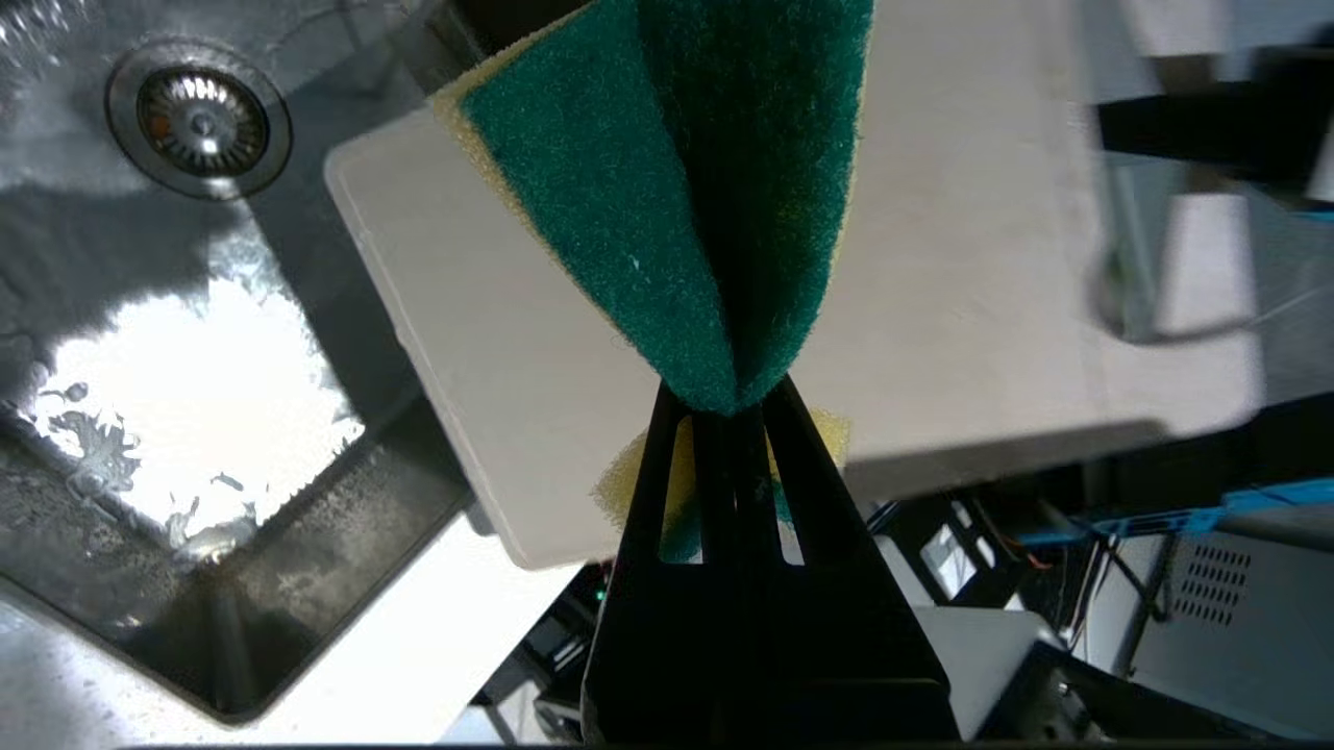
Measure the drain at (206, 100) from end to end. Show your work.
Physical span ≈ 11.5 cm
Edge pixels: (168, 187), (229, 52)
Span in pixels = √((229 − 168)² + (187 − 52)²) = 148 px
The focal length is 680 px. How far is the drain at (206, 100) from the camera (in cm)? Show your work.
Depth = focal length × physical span / span in pixels = 680 × 11.5 / 148 = 52.8 cm
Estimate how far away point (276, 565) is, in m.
0.54
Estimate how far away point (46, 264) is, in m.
0.47
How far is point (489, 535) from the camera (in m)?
0.45
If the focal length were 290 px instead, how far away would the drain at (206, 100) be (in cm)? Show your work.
Depth = focal length × physical span / span in pixels = 290 × 11.5 / 148 = 22.5 cm
